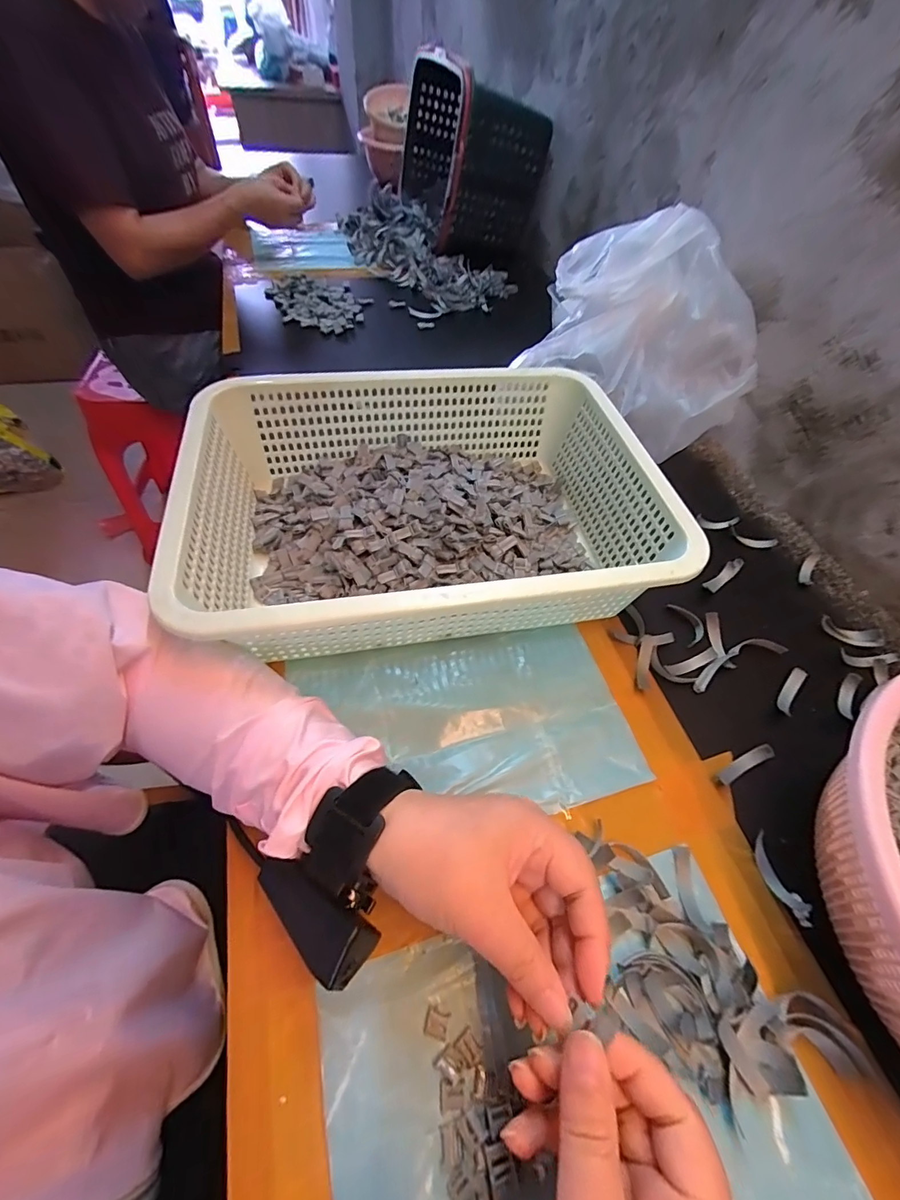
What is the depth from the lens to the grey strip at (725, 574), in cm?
43.6
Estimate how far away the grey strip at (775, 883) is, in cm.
28.9
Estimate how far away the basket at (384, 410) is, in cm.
39.1
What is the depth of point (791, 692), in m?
0.365
